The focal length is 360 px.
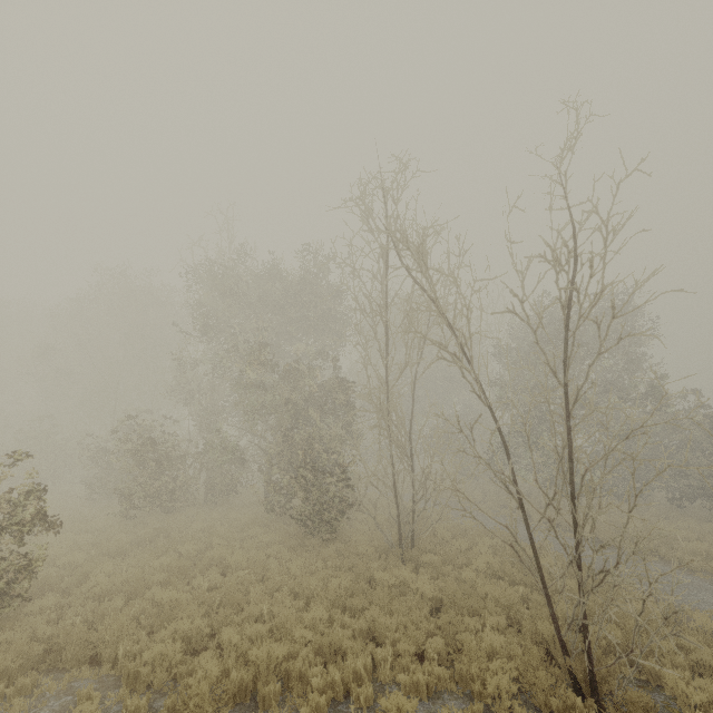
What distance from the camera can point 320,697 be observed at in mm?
5484

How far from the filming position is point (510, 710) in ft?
18.2

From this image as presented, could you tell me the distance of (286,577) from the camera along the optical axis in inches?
401

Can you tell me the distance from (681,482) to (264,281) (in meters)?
23.6

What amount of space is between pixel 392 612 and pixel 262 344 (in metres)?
10.7

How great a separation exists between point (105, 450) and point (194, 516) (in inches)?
262

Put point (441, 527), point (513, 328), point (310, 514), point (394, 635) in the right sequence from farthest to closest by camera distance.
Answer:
point (513, 328) > point (441, 527) > point (310, 514) > point (394, 635)

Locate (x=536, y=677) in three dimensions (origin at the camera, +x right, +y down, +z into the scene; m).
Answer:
(3.14, 5.60, 6.21)

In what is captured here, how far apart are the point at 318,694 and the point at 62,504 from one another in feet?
64.1

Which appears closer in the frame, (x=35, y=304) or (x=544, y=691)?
(x=544, y=691)

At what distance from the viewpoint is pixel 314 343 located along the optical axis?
19.3 meters

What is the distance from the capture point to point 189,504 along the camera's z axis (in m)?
19.0

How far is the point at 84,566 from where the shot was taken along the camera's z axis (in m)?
9.98

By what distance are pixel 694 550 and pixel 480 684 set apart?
11674 mm

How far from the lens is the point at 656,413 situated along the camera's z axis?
17672 mm

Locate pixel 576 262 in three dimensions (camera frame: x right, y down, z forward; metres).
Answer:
(3.66, -1.57, 5.93)

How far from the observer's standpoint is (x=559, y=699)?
5504 mm

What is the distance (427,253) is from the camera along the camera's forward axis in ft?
24.6

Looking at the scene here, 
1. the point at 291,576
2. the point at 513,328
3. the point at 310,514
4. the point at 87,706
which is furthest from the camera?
the point at 513,328

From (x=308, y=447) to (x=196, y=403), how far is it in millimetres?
7434

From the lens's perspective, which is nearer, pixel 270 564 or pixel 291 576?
pixel 291 576

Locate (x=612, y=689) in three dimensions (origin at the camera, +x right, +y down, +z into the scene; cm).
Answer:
(443, 577, 618)

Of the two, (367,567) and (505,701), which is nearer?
(505,701)
